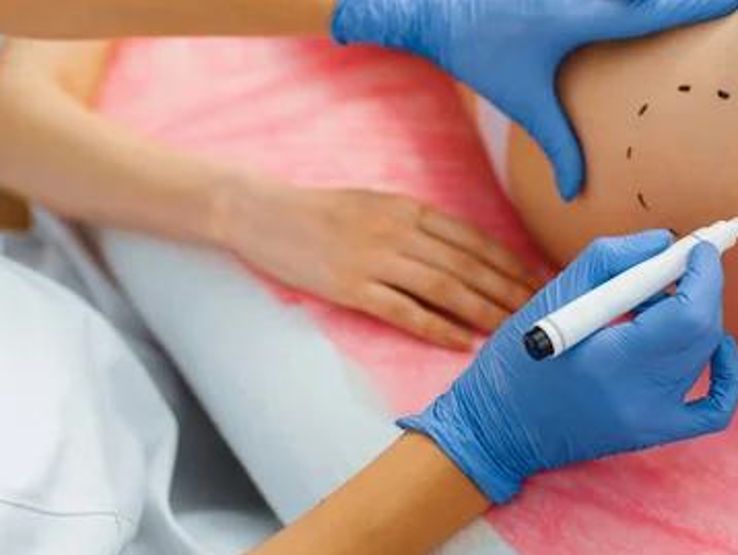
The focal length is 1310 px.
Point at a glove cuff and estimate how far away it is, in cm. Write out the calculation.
Pixel: (462, 448)
Opposite edges: (423, 411), (512, 498)
Span in the image = sqrt((512 - 423)^2 + (498 - 411)^2) = 124 px
Physical span ≈ 6.1 cm
Distance from the camera = focal length * physical span / span in the image = 1310 * 6.1 / 124 = 64.4 cm
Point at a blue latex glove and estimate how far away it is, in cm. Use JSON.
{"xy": [522, 21], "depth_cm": 70.0}
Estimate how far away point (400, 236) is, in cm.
75.0
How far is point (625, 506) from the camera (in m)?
0.641
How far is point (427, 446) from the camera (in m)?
0.643
